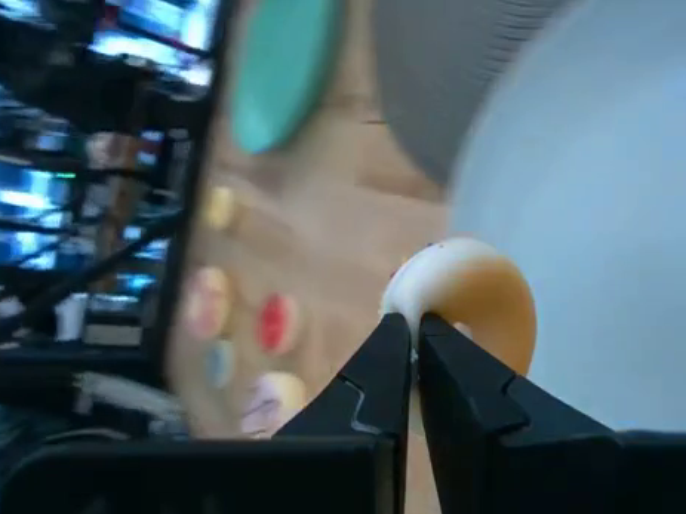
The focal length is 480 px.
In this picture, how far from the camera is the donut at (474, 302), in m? 0.111
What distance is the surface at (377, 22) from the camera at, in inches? 13.3
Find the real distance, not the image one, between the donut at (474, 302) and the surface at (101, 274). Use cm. 63.3
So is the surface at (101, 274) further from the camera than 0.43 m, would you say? Yes.
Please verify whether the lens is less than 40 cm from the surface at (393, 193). Yes.
